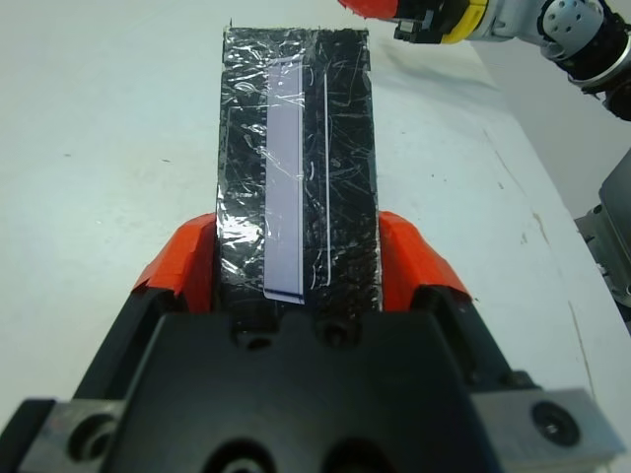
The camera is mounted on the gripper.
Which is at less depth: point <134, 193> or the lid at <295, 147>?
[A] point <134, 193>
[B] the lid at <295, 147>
[B] the lid at <295, 147>
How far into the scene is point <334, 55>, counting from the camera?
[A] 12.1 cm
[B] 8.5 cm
[A] 12.1 cm
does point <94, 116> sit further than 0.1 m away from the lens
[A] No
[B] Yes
[B] Yes
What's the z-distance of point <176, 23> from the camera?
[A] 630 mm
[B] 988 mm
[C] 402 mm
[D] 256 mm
[D] 256 mm
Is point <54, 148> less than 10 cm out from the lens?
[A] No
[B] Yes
[A] No
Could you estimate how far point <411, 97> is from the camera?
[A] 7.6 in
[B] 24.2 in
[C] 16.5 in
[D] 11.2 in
[D] 11.2 in
